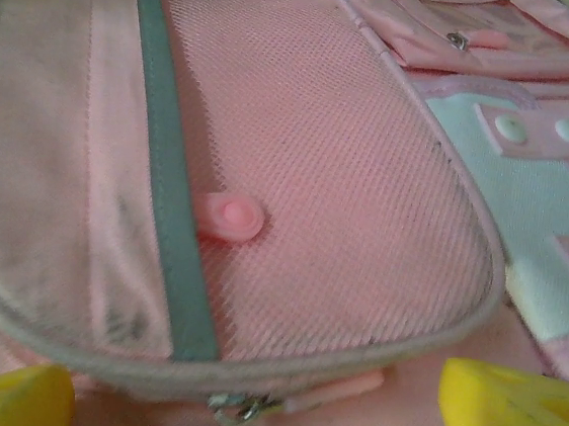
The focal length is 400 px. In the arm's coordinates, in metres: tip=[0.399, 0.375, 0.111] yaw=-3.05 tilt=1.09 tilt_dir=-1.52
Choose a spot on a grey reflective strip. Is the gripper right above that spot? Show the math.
Grey reflective strip: pixel (191, 320)
Where the gripper would land: (253, 381)
Error right in the image ≈ -0.014 m
Error up in the image ≈ 0.012 m
Image right, in the arm's axes = (cos(yaw), sin(yaw)) = (cos(-3.05), sin(-3.05)) = (-0.996, -0.091)
Image up, in the arm's axes = (-sin(yaw), cos(yaw)) = (0.091, -0.996)
Move = error right * image right + error up * image up = -0.014 * (-0.996, -0.091) + 0.012 * (0.091, -0.996) = (0.015, -0.011) m
Target = tip + move = (0.399, 0.375) + (0.015, -0.011) = (0.414, 0.364) m
Length of the move = sqrt(0.015^2 + (-0.011)^2) = 0.019 m
Lined up (within 0.02 m)? 0.019 < 0.02, so yes
